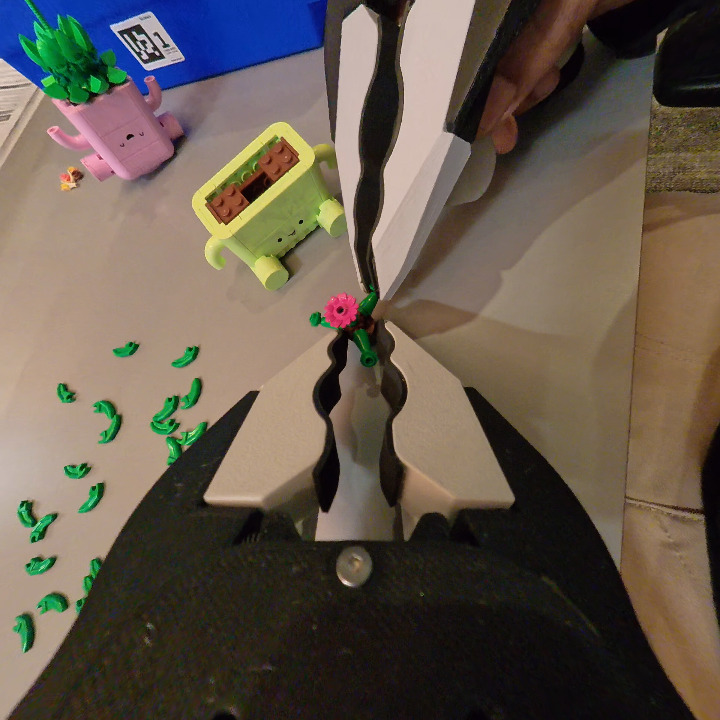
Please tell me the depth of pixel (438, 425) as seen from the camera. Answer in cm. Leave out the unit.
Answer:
8.2
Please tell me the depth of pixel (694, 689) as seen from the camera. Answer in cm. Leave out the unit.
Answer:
11.4
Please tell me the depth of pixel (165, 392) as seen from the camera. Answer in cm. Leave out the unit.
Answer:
18.5
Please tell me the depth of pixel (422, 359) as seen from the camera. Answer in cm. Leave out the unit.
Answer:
10.8
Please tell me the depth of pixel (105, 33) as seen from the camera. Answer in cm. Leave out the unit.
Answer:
22.6
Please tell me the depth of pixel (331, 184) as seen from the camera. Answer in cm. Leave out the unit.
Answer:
19.2
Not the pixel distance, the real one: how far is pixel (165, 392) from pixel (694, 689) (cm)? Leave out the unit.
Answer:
27.6
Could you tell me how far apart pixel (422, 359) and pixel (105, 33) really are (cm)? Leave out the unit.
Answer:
34.4
